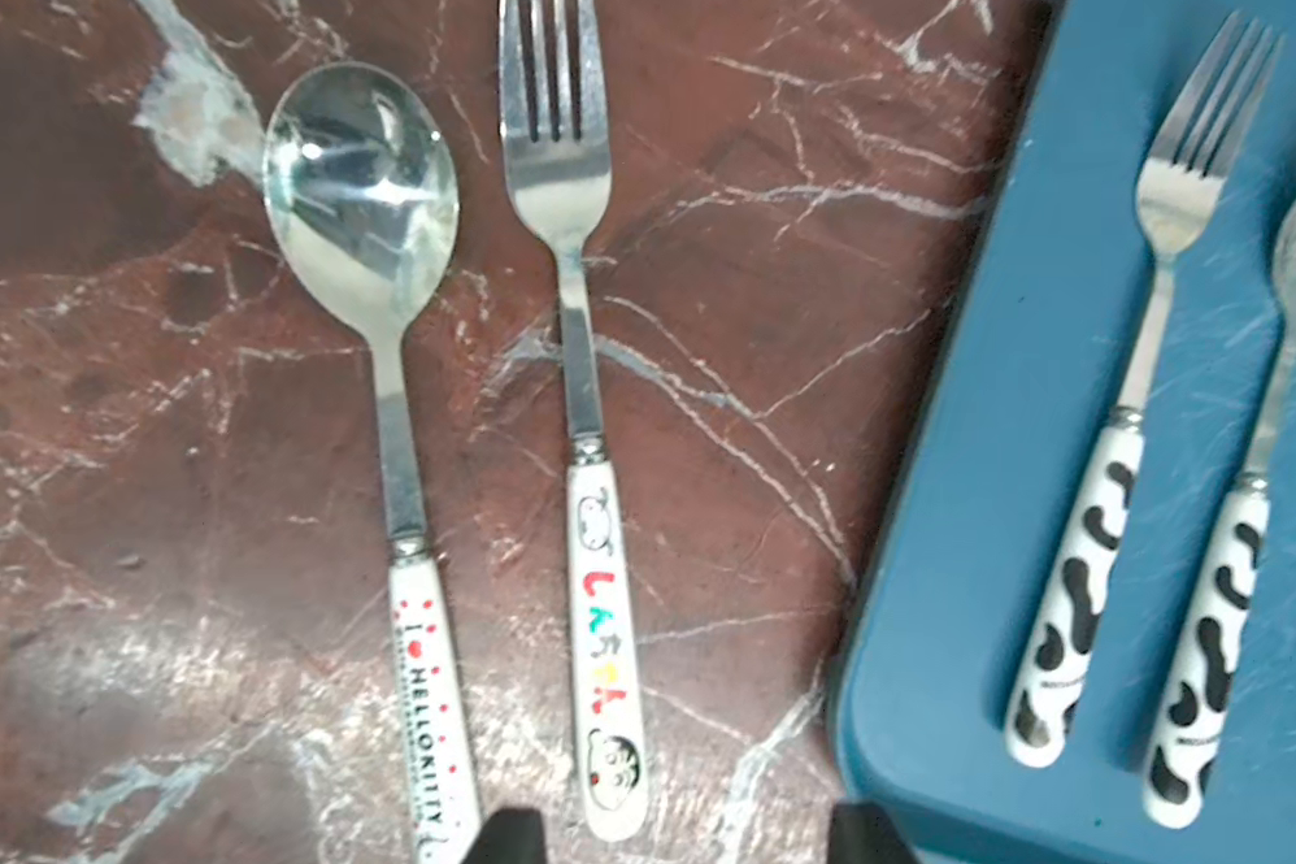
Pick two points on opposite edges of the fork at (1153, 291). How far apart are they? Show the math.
True size ≈ 18.2 cm
Edges: (1011, 756), (1239, 14)
Size in the image = √((1239 − 1011)² + (756 − 14)²) = 776 px
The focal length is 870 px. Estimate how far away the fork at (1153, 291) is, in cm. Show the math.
Distance from the camera = focal length × true size ÷ size in the image = 870 × 18.2 ÷ 776 = 20.4 cm
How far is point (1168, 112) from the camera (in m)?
0.224
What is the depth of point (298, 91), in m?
0.162
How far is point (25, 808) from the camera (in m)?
0.177
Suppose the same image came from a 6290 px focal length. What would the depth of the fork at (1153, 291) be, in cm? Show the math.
Distance from the camera = focal length × true size ÷ size in the image = 6290 × 18.2 ÷ 776 = 147.5 cm
